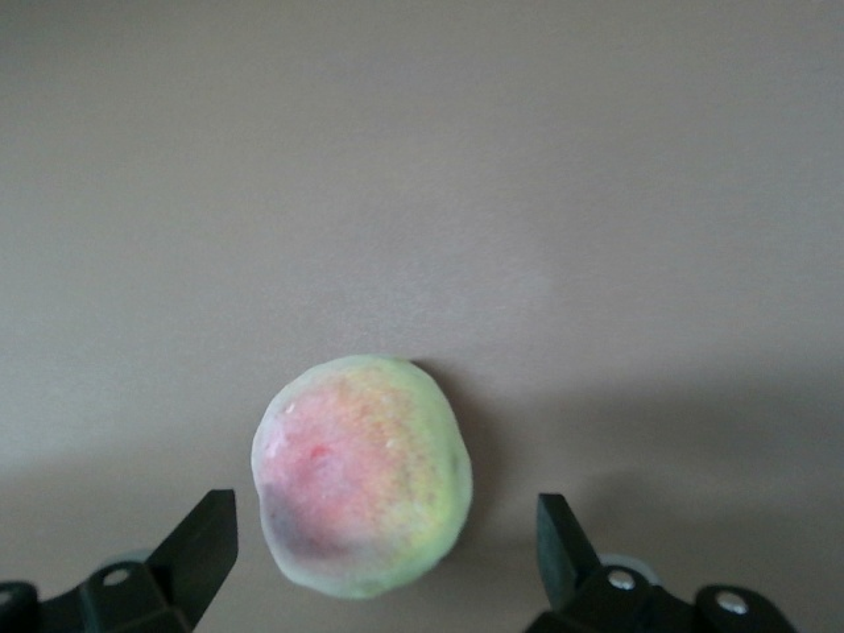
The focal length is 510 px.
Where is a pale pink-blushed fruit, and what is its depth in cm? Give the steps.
Location: (361, 468)
Edges: (322, 364), (396, 586)
Size in the image = sqrt((396 - 322)^2 + (586 - 364)^2) = 234 px
Real size: about 7.2 cm
Depth = focal length * real size / size in the image = 510 * 7.2 / 234 = 15.7 cm
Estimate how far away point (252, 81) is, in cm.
24.9
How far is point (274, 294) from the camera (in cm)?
23.5
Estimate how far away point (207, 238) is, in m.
0.248
